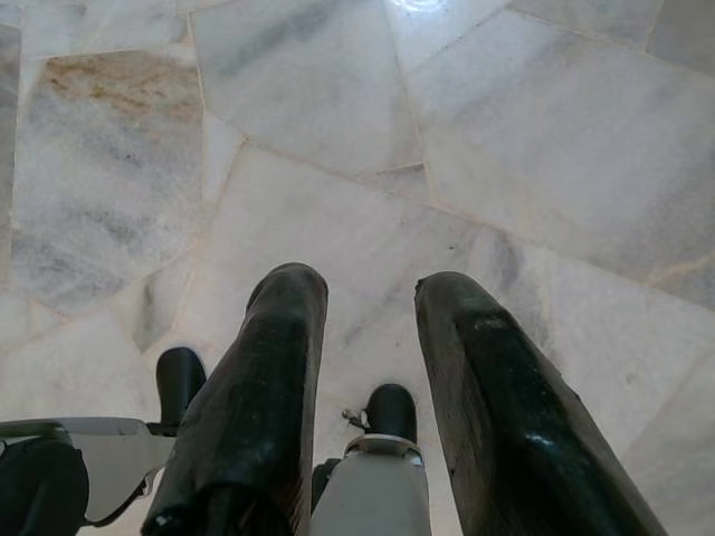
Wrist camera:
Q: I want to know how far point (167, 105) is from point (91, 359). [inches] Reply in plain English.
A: The actual distance between point (167, 105) and point (91, 359) is close to 16.1 inches.
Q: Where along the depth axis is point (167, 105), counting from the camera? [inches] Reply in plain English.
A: The estimated depth of point (167, 105) from the camera is 27.7 inches.
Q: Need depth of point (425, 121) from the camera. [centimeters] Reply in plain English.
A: The camera is separated from point (425, 121) by 66.2 centimeters.
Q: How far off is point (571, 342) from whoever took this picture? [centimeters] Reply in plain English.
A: Point (571, 342) is at a depth of 62.7 centimeters.
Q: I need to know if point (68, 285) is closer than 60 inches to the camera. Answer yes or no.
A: yes
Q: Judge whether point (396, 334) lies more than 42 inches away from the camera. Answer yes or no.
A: no
